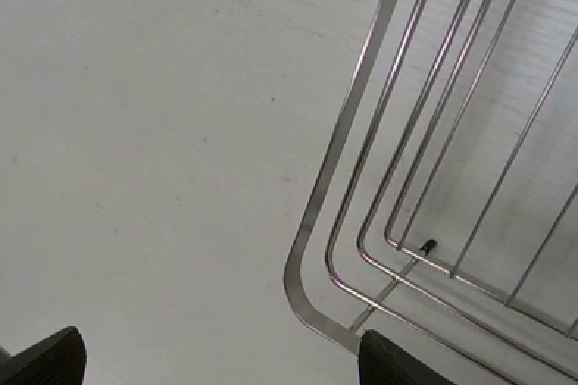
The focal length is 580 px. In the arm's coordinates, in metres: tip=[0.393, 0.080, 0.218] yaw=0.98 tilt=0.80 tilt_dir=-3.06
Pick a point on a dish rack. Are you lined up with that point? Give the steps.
Dish rack: at (512, 206)
Spot straight below the gripper: (436, 218)
Offset right in the image ≈ 0.037 m
Offset up in the image ≈ 0.011 m
Image right, in the arm's axes = (cos(yaw), sin(yaw)) = (cos(0.98), sin(0.98)) = (0.557, 0.830)
Image up, in the arm's axes = (-sin(yaw), cos(yaw)) = (-0.830, 0.557)
Move = offset right · image right + offset up · image up = 0.037 · (0.557, 0.830) + 0.011 · (-0.830, 0.557) = (0.011, 0.037) m
Target = tip + move = (0.393, 0.080) + (0.011, 0.037) = (0.404, 0.117) m
Distance to move = √(0.011² + 0.037²) = 0.039 m
Lined up (within 0.02 m)? 0.039 ≥ 0.02, so no
